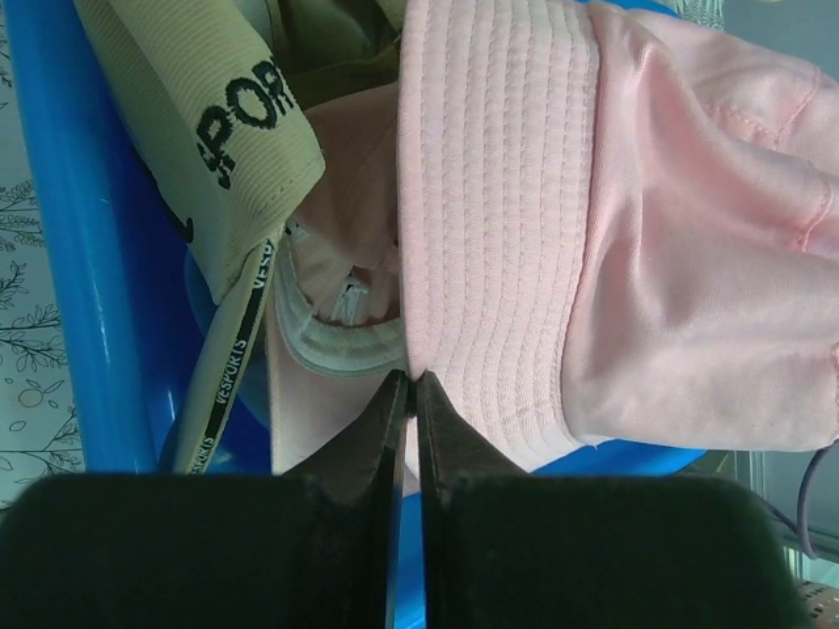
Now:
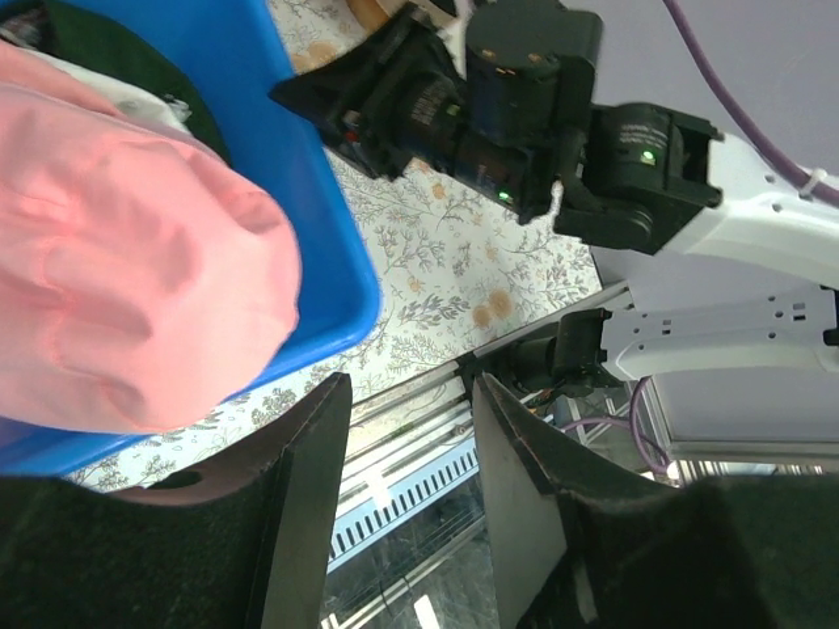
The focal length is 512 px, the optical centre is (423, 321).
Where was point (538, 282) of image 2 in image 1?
hidden
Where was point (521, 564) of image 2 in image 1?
on the gripper
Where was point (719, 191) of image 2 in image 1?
out of view
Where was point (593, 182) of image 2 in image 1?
out of view
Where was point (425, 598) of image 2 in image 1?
out of view
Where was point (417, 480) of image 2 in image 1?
hidden
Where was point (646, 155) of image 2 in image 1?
out of view
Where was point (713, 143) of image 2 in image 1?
out of view
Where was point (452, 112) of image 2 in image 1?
out of view
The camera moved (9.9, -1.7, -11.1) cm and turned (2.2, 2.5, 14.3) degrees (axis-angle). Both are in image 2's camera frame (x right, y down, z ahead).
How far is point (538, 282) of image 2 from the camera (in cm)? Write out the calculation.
In image 1: hidden, so can't triangulate
Estimated depth: about 71.5 cm
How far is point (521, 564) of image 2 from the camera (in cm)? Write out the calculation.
In image 1: it moves with the camera, so can't triangulate
Estimated depth: about 8.5 cm
